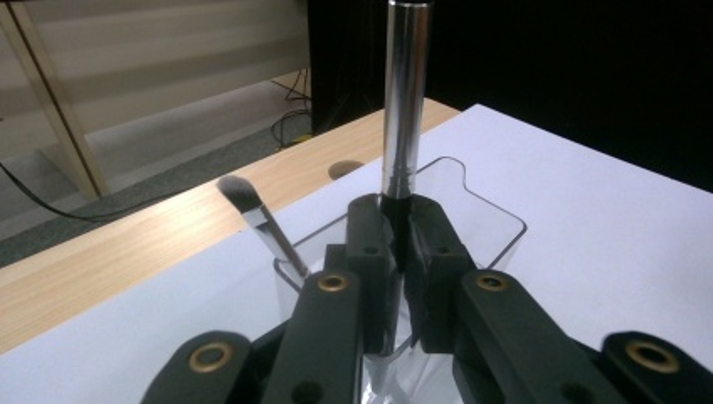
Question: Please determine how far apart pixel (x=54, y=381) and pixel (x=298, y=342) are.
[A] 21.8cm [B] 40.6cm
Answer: A

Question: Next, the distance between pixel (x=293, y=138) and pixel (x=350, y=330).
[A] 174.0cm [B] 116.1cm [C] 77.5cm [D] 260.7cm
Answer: A

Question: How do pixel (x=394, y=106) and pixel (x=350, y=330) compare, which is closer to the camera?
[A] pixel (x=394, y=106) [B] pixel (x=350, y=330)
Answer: B

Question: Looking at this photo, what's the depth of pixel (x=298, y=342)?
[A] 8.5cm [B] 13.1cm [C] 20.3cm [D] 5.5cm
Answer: D

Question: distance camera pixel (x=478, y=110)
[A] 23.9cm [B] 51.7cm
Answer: B

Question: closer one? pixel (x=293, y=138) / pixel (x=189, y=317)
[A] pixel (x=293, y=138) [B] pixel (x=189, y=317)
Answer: B

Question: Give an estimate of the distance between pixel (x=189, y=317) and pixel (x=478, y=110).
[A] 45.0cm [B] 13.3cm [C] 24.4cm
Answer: A

